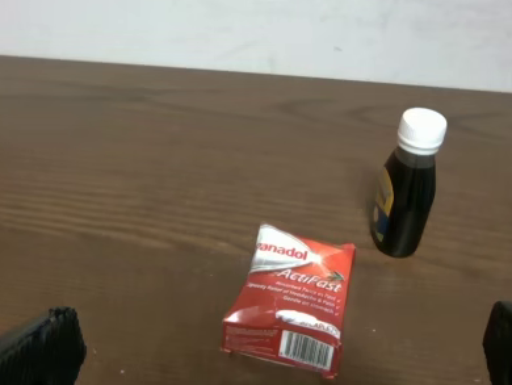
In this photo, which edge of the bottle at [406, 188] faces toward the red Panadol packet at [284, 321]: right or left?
left
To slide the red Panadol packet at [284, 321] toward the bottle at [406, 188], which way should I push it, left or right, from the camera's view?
right
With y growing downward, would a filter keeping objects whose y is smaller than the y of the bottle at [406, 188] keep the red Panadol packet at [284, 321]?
no
